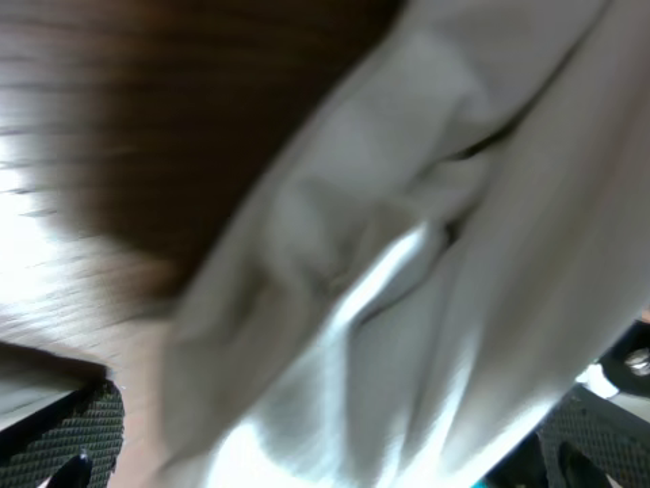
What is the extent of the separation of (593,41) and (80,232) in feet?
0.257

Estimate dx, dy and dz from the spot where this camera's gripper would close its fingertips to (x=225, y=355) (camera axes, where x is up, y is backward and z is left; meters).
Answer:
(0.013, 0.015, 0.016)

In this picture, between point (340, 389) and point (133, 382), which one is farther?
point (133, 382)

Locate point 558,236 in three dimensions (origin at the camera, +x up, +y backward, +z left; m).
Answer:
(0.001, -0.063, -0.034)

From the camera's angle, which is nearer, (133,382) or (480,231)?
(480,231)

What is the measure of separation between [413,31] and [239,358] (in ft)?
0.198

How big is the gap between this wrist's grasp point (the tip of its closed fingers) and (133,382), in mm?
44

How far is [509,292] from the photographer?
66 mm

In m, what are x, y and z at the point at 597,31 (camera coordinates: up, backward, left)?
(0.030, -0.062, -0.039)

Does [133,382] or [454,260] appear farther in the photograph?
[133,382]

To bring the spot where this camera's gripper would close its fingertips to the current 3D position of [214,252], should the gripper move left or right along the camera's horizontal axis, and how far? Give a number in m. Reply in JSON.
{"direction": "left", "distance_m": 0.018}

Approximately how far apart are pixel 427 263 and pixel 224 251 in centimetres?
3.5

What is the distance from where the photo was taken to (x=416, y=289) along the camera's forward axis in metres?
0.070

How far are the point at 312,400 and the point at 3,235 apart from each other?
0.050 metres

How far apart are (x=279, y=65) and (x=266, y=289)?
3.6 cm

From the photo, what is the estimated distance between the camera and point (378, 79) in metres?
0.067

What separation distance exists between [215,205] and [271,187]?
1.1cm

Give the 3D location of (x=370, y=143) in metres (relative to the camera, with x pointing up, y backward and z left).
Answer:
(0.016, -0.068, -0.007)

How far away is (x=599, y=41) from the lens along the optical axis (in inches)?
2.43

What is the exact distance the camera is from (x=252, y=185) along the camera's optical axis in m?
0.079

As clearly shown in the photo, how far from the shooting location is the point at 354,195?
0.070 metres

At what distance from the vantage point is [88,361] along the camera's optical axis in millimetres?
86

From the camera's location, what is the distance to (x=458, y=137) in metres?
0.068

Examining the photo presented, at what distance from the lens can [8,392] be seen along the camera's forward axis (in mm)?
77
